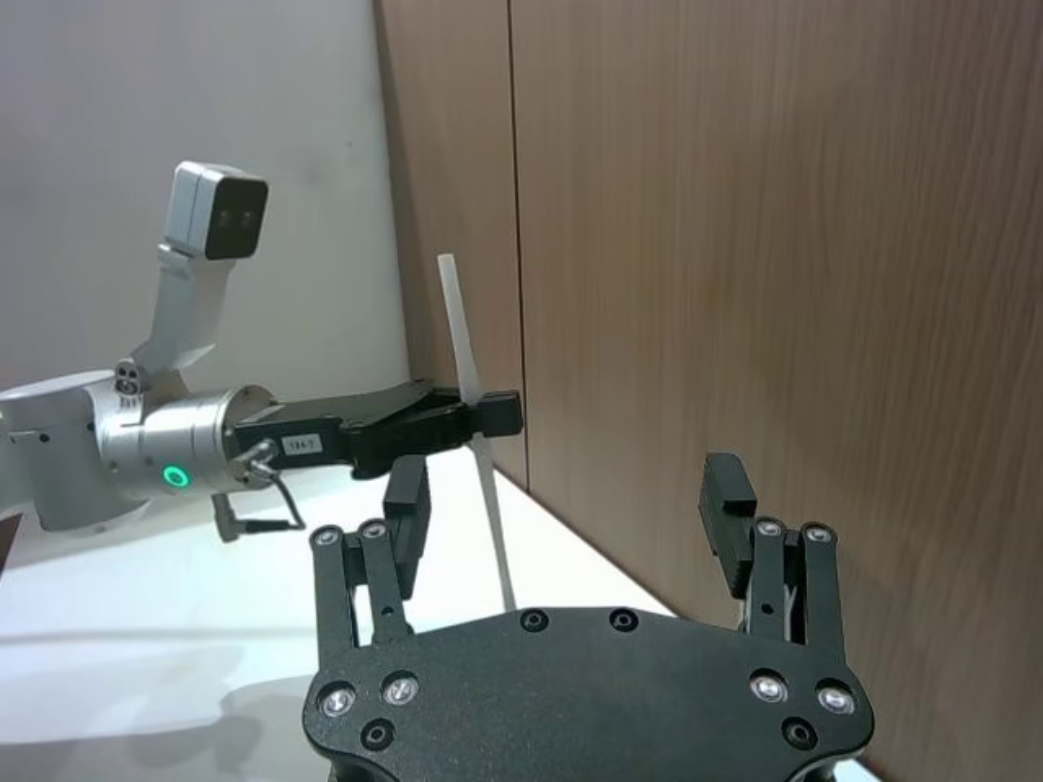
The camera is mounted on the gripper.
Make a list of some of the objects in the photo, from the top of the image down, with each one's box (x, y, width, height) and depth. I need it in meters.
1. brown wooden cabinet: [380, 0, 663, 782]; 0.352 m
2. brown wooden cabinet: [375, 0, 153, 485]; 0.672 m

